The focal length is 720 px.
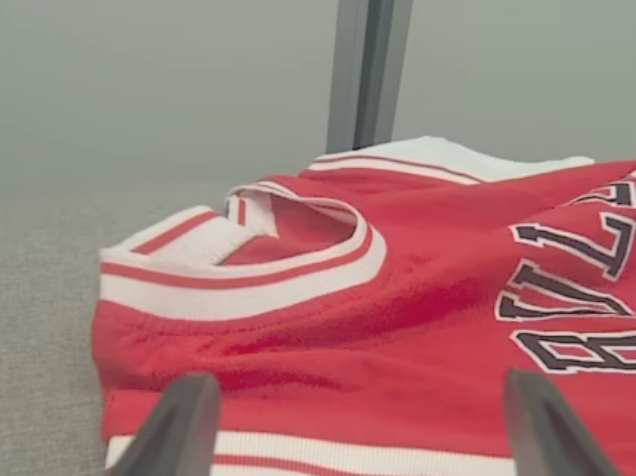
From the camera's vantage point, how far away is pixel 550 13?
2.246 ft

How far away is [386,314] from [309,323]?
0.093ft

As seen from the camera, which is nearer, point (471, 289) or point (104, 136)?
point (471, 289)

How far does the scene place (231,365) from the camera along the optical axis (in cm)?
21.8

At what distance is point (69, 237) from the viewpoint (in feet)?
1.06

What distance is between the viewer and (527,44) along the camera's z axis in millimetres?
693

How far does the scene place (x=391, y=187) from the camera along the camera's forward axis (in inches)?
14.20

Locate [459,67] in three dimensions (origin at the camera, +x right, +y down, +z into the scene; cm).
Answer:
(13.3, -15.8, 68.7)

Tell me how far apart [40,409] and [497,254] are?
0.16m

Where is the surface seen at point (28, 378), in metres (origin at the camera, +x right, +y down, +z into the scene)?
(-0.090, 0.045, 0.231)

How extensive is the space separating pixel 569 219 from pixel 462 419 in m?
0.12

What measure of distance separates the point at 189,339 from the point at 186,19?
0.41 metres

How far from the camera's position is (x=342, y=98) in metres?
0.66

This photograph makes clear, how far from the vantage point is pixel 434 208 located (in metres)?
0.32

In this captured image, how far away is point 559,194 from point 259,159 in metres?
0.38

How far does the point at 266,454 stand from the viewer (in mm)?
195

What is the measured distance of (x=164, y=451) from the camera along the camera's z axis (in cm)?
8.5

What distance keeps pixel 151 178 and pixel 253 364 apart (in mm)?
442

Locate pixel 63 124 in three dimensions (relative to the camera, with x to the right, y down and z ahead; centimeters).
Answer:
(-19.8, -8.7, 59.2)
